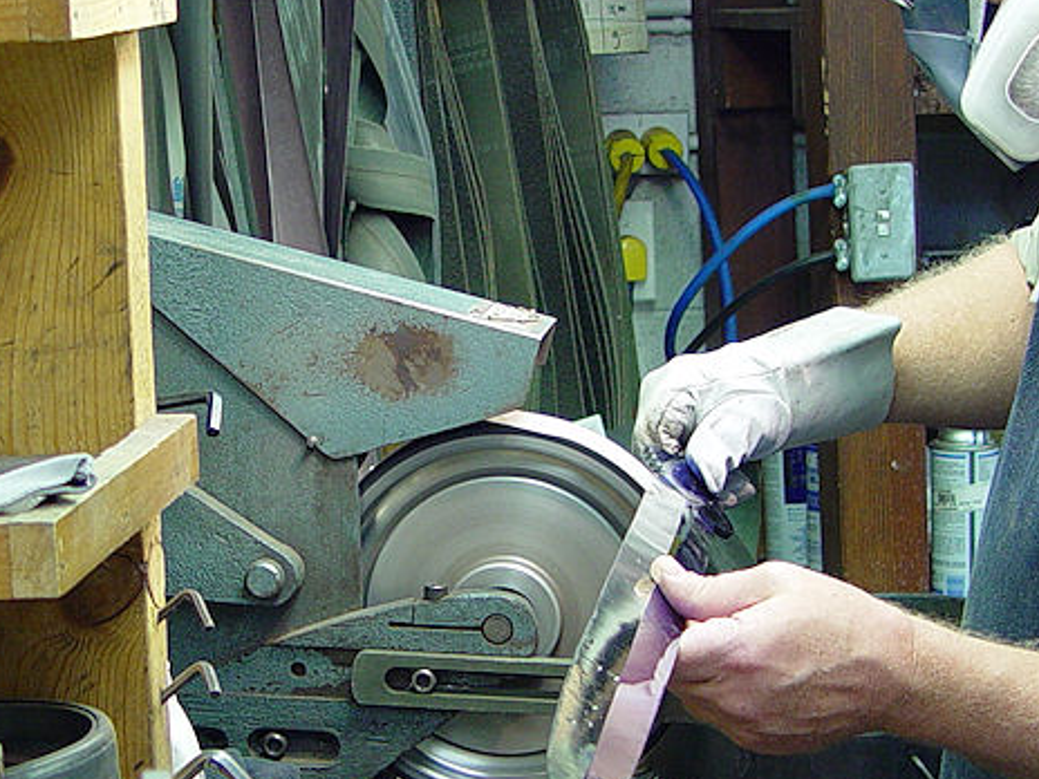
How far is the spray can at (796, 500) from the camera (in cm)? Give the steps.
Opposite edges: (793, 447), (798, 565)
Physical size ≈ 21.9 cm
Apparent size = sqrt((798 - 793)^2 + (565 - 447)^2) = 118 px
Focal length ≈ 2170 px
Depth = focal length * physical size / apparent size = 2170 * 21.9 / 118 = 402.7 cm
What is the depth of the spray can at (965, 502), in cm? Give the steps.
Opposite edges: (972, 430), (933, 592)
Physical size ≈ 25.1 cm
Apparent size = sqrt((972 - 933)^2 + (592 - 430)^2) = 167 px
Depth = focal length * physical size / apparent size = 2170 * 25.1 / 167 = 326.1 cm
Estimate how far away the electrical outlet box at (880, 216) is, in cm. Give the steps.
Opposite edges: (875, 163), (875, 284)
Physical size ≈ 17.8 cm
Apparent size = 284 - 163 = 121 px
Depth = focal length * physical size / apparent size = 2170 * 17.8 / 121 = 319.2 cm
